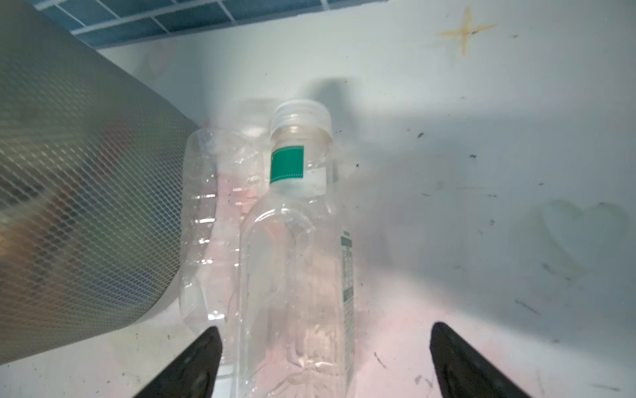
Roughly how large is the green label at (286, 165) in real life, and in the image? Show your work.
True size ≈ 1.8 cm
Opposite edges: (286, 147), (286, 178)
Size in pixels = 178 - 147 = 31 px
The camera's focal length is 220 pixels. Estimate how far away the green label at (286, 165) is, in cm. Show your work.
Distance = focal length * true size / size in pixels = 220 * 1.8 / 31 = 12.8 cm
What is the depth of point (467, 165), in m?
0.144
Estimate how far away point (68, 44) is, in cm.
13.2
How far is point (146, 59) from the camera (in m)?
0.300
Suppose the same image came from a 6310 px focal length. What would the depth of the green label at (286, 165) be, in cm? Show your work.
Distance = focal length * true size / size in pixels = 6310 * 1.8 / 31 = 366.4 cm
